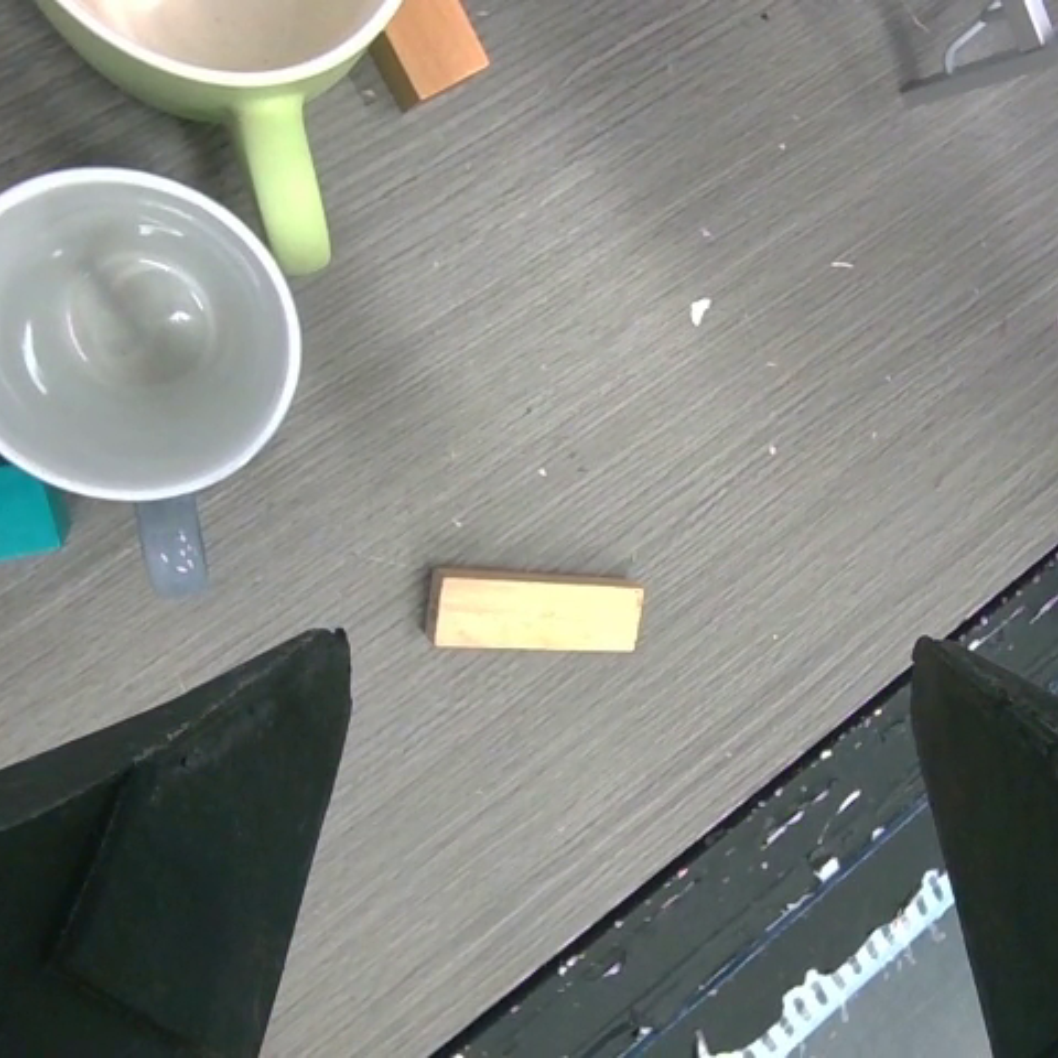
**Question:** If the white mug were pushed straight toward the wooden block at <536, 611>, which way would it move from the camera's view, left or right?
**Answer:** Right.

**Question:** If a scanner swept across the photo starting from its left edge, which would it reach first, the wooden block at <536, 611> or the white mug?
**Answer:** The white mug.

